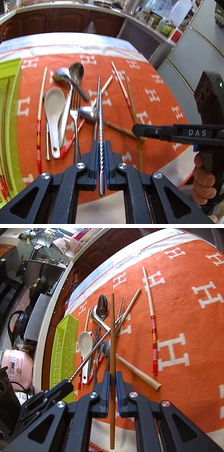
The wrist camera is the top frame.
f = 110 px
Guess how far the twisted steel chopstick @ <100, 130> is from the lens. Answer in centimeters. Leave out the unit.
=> 13.0
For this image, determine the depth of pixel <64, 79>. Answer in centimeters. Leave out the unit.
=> 22.0
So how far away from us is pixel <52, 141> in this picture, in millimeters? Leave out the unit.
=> 157
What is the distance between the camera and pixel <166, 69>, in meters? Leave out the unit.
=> 0.719
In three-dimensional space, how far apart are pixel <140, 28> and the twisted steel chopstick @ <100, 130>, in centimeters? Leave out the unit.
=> 105.7
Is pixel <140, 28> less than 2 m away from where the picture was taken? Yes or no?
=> Yes.
